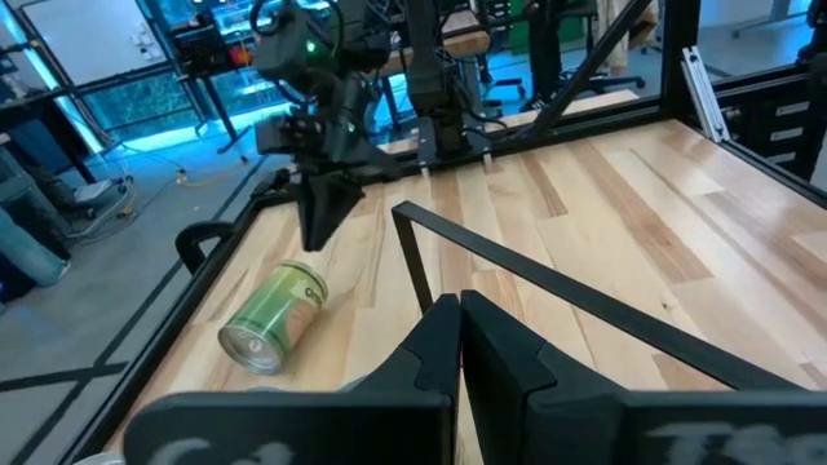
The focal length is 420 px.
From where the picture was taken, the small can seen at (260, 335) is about 39 centimetres away.
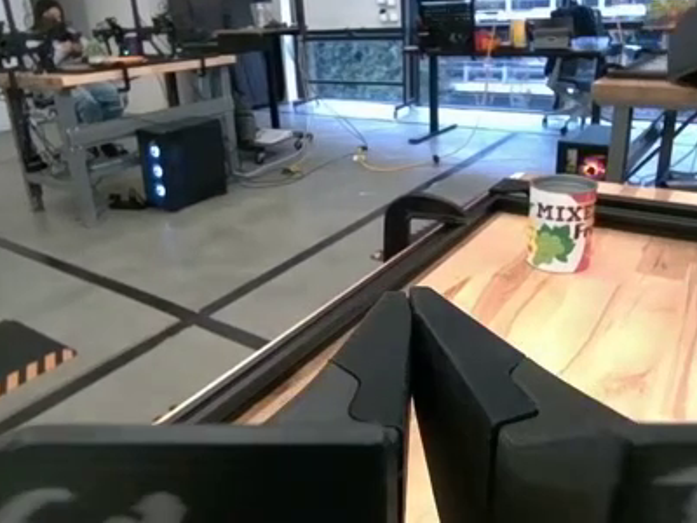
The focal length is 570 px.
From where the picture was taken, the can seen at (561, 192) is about 55 centimetres away.
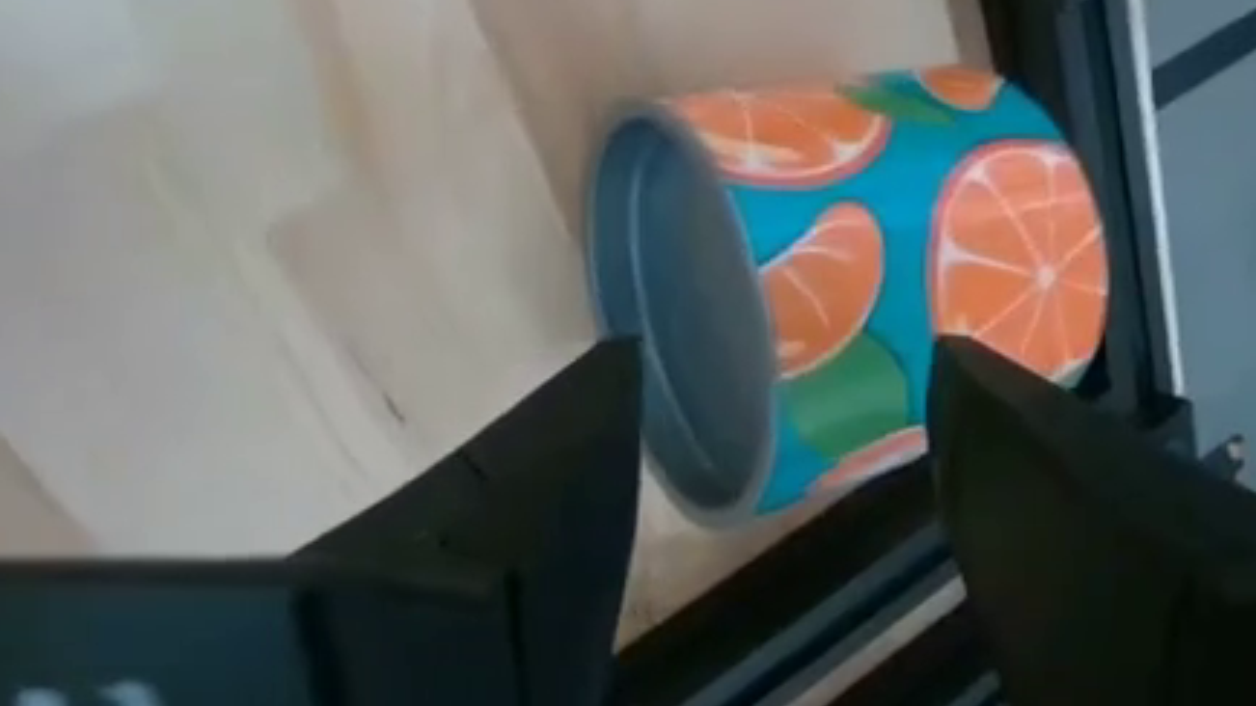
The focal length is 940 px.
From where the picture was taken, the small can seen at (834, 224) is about 11 centimetres away.
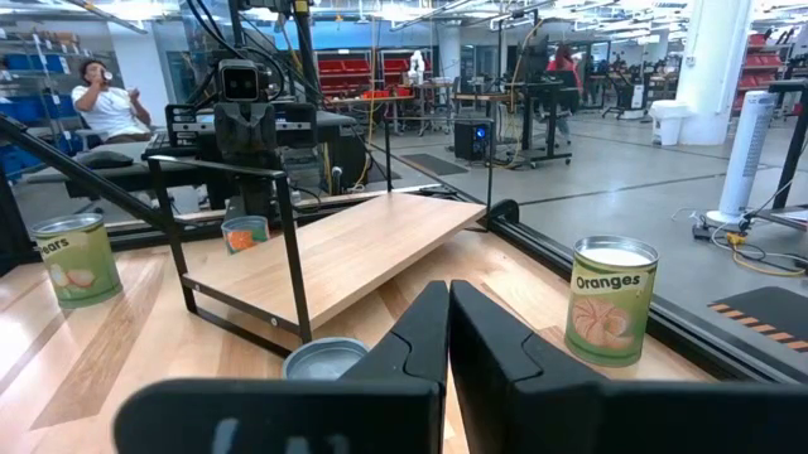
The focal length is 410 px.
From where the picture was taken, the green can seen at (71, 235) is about 45 centimetres away.
